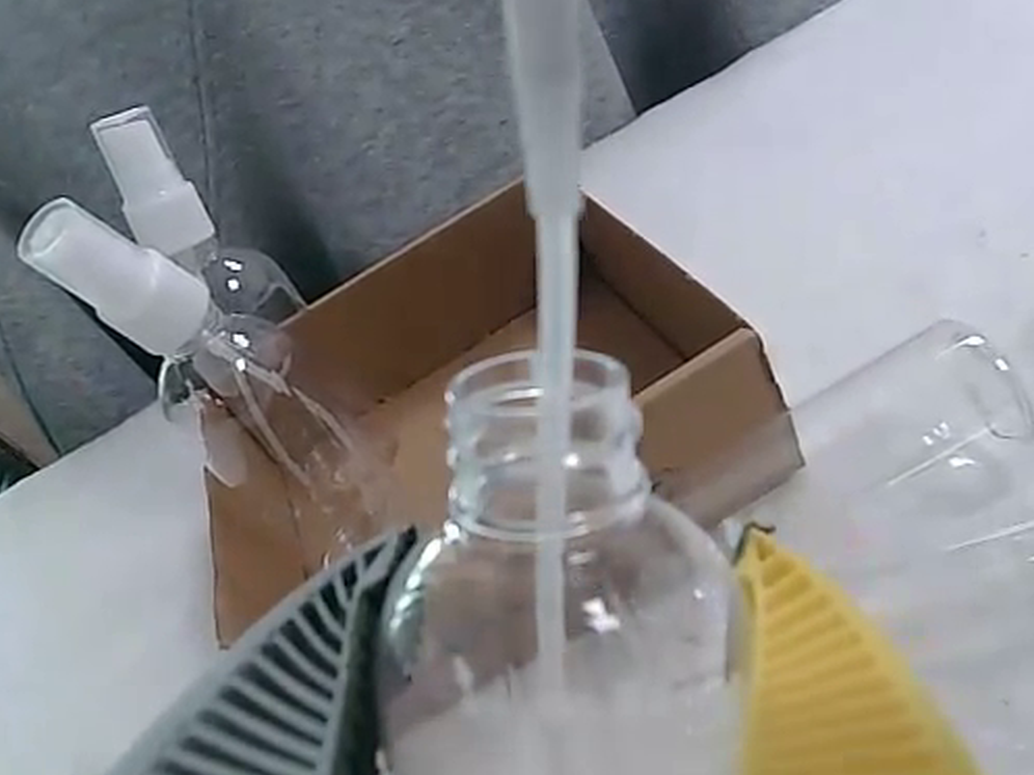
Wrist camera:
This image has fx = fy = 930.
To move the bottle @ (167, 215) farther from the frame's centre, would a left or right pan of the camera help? right
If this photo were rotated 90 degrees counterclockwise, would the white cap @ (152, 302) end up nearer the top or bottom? bottom
